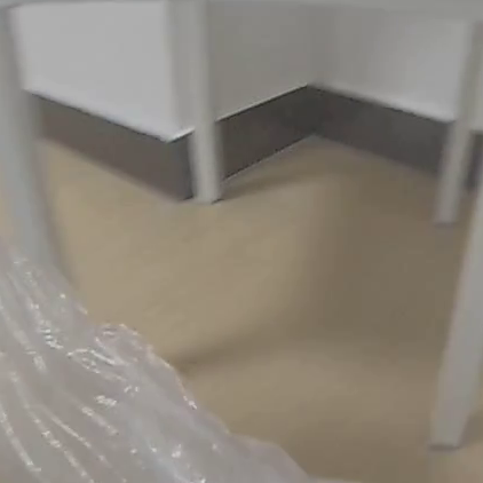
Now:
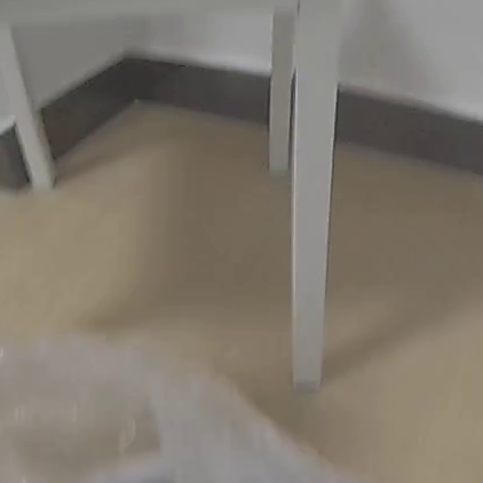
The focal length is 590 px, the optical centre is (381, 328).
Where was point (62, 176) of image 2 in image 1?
[227, 194]
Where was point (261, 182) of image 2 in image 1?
[425, 229]
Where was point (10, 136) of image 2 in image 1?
[184, 145]
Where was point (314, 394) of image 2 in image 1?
[449, 453]
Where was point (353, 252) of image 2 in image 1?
out of view
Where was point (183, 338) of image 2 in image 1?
[323, 369]
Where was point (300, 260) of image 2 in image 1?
[468, 303]
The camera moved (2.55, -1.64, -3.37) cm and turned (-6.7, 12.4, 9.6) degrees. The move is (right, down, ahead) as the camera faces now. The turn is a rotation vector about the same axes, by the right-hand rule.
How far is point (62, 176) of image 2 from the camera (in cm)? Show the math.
Same point in image 1: (227, 194)
Lens distortion: too large to triangulate
Depth ≈ 76.4 cm
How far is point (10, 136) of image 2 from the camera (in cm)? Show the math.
Same point in image 1: (184, 145)
Lens distortion: too large to triangulate
Depth ≈ 67.2 cm
